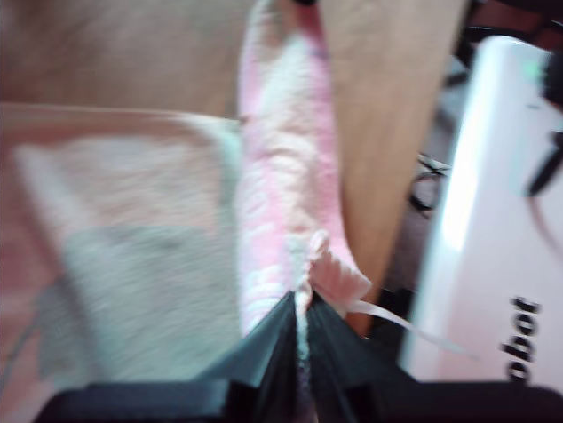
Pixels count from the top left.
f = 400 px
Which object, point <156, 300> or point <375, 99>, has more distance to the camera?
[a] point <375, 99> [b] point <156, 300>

a

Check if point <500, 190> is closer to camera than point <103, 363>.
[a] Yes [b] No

b

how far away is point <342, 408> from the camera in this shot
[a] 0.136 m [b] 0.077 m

b

